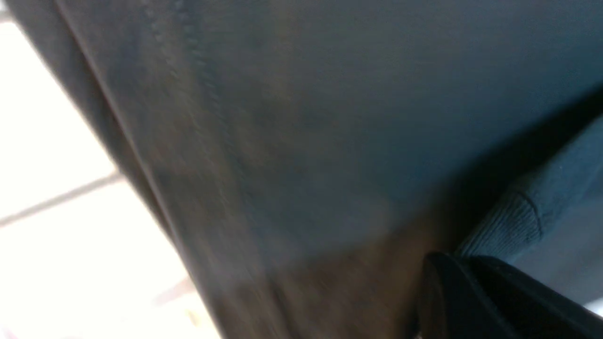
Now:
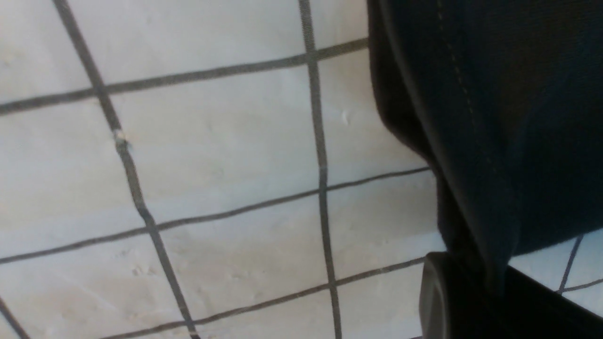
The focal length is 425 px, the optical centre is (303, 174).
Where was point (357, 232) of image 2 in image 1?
out of view
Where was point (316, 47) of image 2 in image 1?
out of view
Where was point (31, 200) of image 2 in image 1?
out of view
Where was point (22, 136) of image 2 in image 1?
out of view
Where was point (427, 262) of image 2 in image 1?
on the gripper
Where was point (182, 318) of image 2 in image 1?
out of view
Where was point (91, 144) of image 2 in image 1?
out of view
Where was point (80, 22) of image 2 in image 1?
out of view
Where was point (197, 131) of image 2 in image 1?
out of view
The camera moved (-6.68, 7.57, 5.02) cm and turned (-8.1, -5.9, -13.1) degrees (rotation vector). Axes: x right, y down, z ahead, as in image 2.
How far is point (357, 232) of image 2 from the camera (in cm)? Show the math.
Same point in image 1: out of view, so can't triangulate
Depth by eye: about 13.3 cm
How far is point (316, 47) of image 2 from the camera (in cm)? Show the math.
Same point in image 1: out of view, so can't triangulate
Depth by eye: about 9.9 cm
